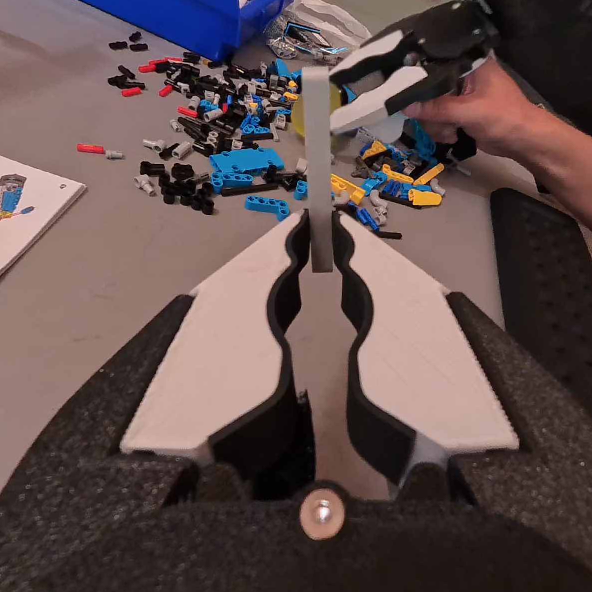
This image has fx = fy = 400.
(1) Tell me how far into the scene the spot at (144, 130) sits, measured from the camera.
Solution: 31.2 cm
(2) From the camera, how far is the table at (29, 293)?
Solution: 21.8 cm
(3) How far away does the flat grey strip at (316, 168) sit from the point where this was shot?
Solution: 12.6 cm
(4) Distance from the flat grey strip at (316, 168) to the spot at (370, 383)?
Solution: 7.7 cm
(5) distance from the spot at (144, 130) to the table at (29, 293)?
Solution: 16.0 cm
